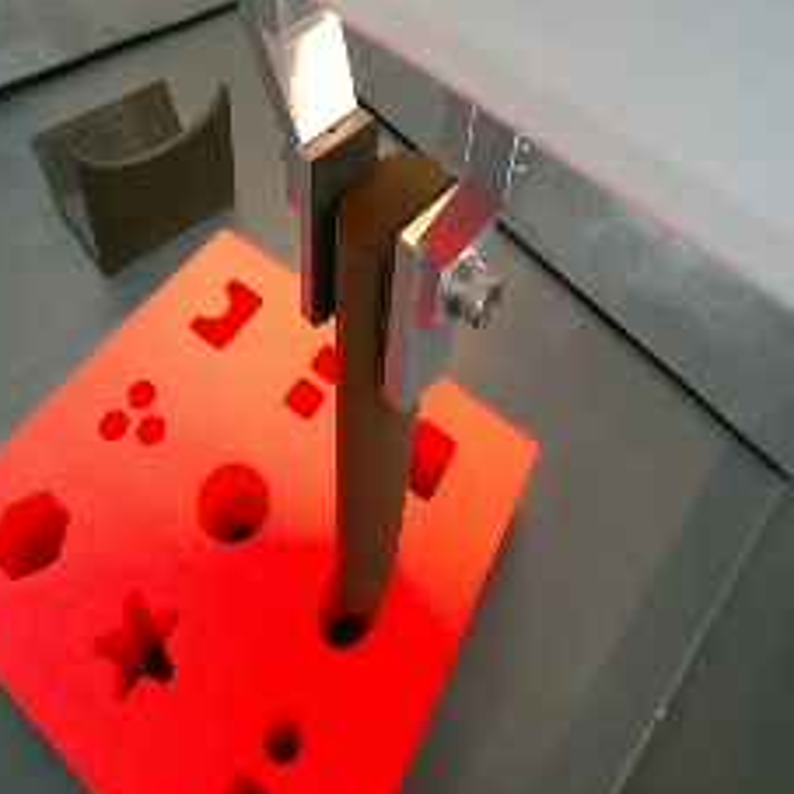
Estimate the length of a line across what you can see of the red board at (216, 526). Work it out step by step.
Real size ≈ 22.6 cm
Edges: (70, 380), (419, 729)
Size in the image = √((419 - 70)² + (729 - 380)²) = 494 px
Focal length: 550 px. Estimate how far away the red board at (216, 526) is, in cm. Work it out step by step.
Distance from the camera = focal length · real size / size in the image = 550 · 22.6 / 494 = 25.2 cm
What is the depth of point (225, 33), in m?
0.594
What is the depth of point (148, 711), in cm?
22.5
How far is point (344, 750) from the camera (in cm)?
22.3
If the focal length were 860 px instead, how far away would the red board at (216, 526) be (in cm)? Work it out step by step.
Distance from the camera = focal length · real size / size in the image = 860 · 22.6 / 494 = 39.3 cm
